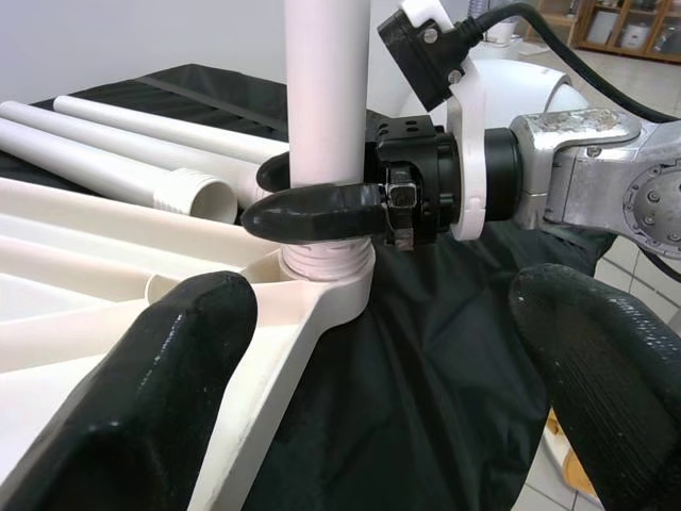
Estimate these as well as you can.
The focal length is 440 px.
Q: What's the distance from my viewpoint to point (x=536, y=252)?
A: 0.352 metres
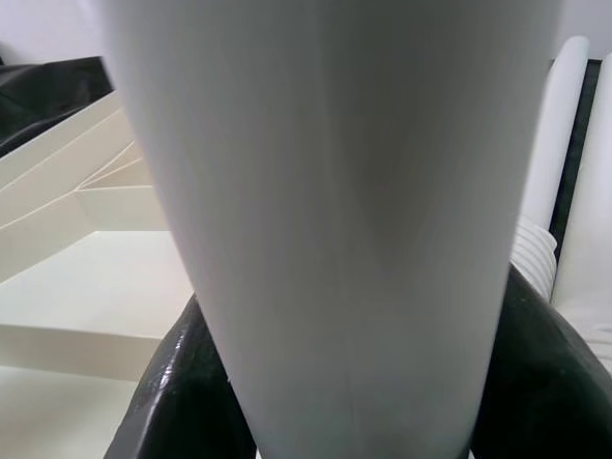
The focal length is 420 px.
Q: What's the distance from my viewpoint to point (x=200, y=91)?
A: 0.047 metres
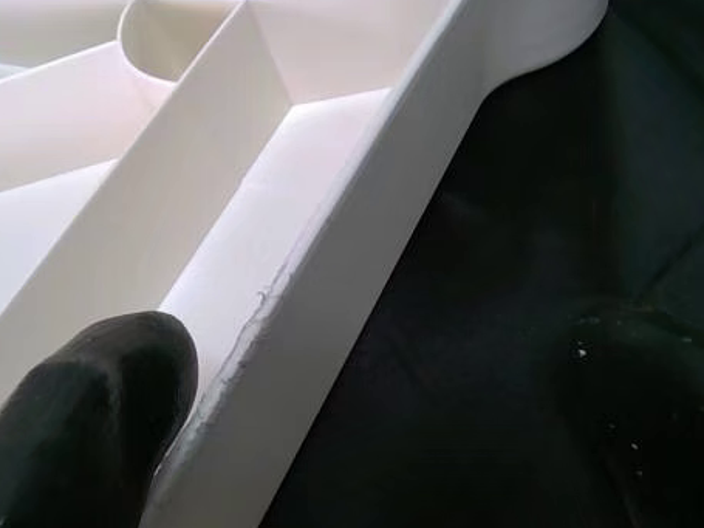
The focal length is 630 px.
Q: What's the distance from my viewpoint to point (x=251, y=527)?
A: 0.101 metres
